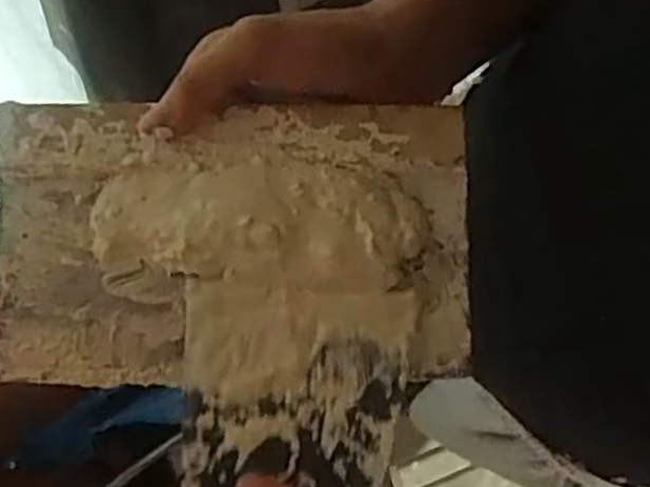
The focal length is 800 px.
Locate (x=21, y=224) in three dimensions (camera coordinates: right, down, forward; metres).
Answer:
(-0.129, -0.008, 0.340)

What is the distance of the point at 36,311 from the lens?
0.334m

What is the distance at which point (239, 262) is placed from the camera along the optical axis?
331 mm

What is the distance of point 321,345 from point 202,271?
0.058 metres

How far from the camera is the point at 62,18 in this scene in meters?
1.495

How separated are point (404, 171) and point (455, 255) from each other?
0.135 feet

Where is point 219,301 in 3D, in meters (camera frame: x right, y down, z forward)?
(-0.043, 0.024, 0.330)

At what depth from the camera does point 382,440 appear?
311mm

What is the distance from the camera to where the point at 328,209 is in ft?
1.077

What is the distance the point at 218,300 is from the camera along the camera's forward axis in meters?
0.330

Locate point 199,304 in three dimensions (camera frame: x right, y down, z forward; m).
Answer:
(-0.052, 0.025, 0.330)

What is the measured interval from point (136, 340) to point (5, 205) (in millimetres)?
81

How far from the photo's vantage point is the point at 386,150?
33.4cm

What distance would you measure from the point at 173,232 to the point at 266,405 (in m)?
0.079

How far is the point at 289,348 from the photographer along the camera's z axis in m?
0.323

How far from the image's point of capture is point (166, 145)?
0.333 metres

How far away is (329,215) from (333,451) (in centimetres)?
9.3

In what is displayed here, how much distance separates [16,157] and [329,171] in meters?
0.132
